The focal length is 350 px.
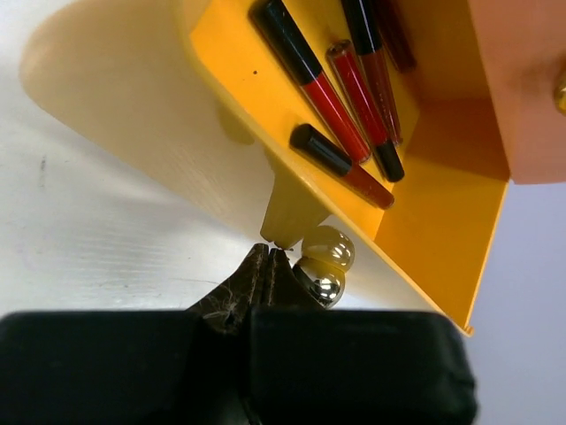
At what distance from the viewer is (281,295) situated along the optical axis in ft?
0.30

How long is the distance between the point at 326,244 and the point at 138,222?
145mm

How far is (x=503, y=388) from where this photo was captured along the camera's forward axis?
2.192 ft

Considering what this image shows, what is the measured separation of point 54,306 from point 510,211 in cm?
77.1

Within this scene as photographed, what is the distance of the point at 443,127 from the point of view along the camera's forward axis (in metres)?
0.25

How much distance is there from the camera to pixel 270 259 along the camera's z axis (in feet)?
0.41

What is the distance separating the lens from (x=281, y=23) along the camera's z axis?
0.14 meters

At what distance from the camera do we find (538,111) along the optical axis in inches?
6.47

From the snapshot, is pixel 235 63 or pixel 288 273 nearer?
pixel 288 273

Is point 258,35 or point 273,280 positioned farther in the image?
point 258,35

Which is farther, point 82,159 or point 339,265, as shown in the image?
point 82,159

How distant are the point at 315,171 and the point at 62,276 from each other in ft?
0.52

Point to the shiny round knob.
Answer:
[320,286]

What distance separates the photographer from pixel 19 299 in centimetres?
18.5

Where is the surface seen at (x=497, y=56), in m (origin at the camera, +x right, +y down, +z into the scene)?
(0.088, -0.065, 0.140)

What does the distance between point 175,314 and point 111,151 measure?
0.631 feet

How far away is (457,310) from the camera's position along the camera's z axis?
207 millimetres

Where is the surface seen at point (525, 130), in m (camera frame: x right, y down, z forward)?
(0.127, -0.045, 0.180)
